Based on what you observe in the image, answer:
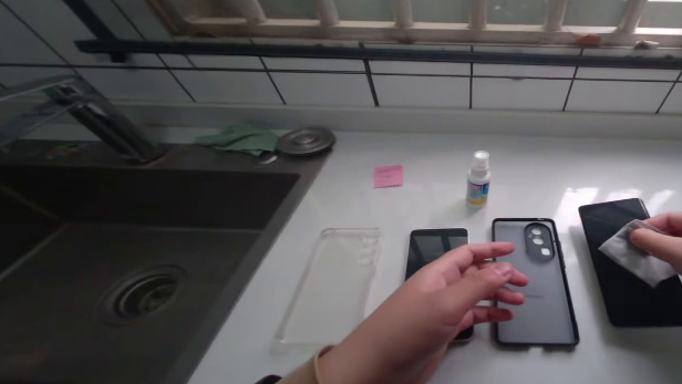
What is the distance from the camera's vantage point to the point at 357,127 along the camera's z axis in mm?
592

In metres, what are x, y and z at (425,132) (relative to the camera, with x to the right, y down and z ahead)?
(0.127, -0.125, 0.561)

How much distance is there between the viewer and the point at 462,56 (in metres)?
0.435

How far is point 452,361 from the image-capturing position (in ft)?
1.120

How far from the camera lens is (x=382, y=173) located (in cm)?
52.6

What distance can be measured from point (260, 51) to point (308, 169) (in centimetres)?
23.3

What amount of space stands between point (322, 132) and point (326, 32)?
0.206m

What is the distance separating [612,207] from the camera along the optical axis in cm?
34.0

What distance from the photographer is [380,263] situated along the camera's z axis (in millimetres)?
432

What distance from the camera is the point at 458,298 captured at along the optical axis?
0.256 meters

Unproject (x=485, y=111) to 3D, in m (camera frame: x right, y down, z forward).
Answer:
(0.215, -0.164, 0.512)

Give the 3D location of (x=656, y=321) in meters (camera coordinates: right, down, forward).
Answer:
(0.266, 0.158, 0.272)

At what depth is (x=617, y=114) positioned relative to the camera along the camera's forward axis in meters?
0.439

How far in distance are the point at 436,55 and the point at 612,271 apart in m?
0.408

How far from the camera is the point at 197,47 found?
561 mm
